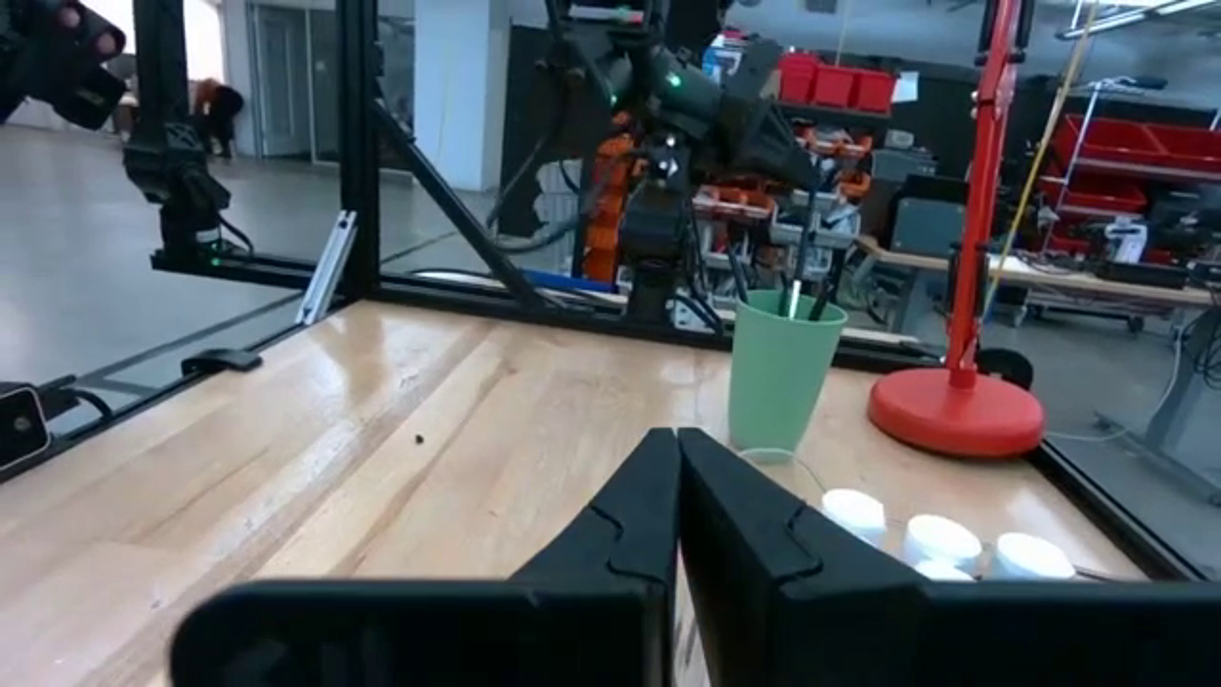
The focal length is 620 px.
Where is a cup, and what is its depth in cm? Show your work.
Position in the image: (783, 346)
Edge pixels: (733, 362), (820, 391)
Span in the image = sqrt((820 - 733)^2 + (391 - 362)^2) = 92 px
Real span: about 7.1 cm
Distance = focal length * real span / span in the image = 620 * 7.1 / 92 = 47.8 cm
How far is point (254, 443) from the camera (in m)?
0.44
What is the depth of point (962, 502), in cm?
47.5
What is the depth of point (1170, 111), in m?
3.83
